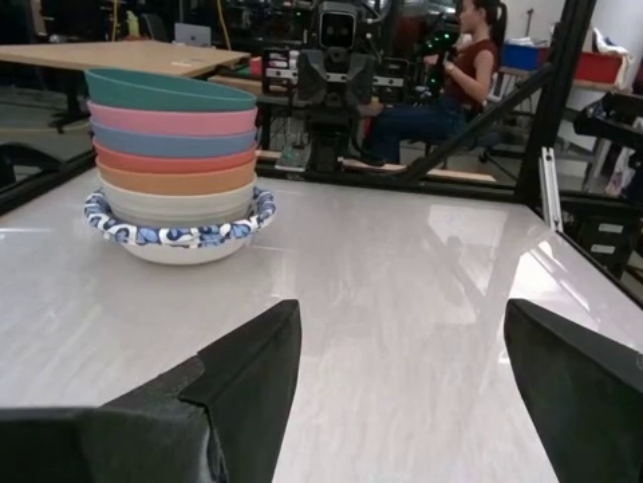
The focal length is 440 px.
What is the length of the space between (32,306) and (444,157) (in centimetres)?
68.4

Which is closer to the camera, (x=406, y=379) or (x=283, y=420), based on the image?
(x=283, y=420)

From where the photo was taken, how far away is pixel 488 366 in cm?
37.8

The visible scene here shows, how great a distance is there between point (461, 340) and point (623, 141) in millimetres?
707

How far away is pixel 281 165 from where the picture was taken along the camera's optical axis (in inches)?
32.81

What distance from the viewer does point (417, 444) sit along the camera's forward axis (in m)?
0.292

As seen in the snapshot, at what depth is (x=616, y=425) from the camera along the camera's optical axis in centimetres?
6.2

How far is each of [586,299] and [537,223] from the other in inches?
11.58

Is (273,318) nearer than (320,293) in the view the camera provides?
Yes

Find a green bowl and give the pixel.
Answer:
[170, 91]

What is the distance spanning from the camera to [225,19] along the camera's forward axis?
395.0cm

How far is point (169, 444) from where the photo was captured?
0.051 metres

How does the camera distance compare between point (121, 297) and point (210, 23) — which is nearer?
point (121, 297)

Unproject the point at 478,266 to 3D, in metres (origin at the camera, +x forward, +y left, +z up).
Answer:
(0.571, -0.214, -0.034)

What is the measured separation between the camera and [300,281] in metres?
0.491

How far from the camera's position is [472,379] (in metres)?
0.360

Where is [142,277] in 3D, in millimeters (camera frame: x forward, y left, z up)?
(468, 184, -37)

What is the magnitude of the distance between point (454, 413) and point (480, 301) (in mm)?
193
